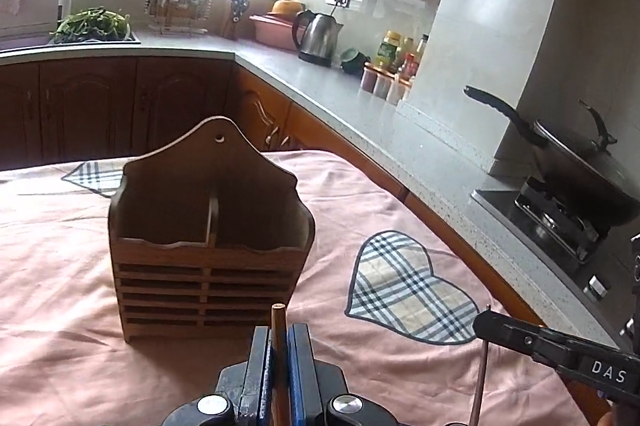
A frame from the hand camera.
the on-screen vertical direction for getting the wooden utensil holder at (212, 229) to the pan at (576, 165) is up
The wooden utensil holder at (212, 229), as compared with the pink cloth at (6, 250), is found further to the right in the image.
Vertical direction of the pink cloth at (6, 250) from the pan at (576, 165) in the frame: down
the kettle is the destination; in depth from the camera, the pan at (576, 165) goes farther
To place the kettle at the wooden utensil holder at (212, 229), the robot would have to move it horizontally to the left in the image.
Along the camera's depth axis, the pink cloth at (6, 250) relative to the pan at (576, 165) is closer.
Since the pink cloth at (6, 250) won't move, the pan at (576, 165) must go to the left in the image to meet it.
